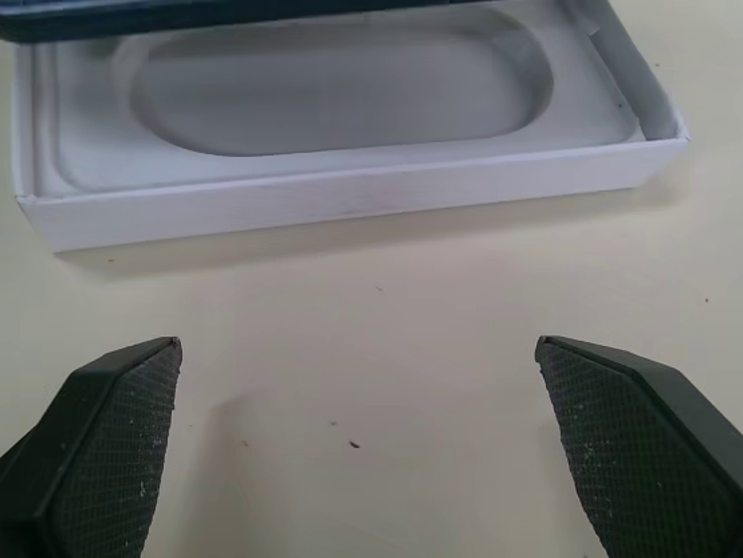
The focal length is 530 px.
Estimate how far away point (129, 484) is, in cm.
7.4
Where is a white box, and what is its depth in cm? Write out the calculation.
Pixel: (152, 137)
Edge pixels: (14, 151), (658, 84)
Size in pixels = √((658 - 14)² + (151 - 84)²) = 647 px
True size ≈ 17.1 cm
Depth = focal length × true size / size in pixels = 530 × 17.1 / 647 = 14.0 cm
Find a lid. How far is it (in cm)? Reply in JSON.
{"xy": [12, 18], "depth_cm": 9.4}
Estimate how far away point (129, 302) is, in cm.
13.7
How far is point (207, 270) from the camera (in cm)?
14.3
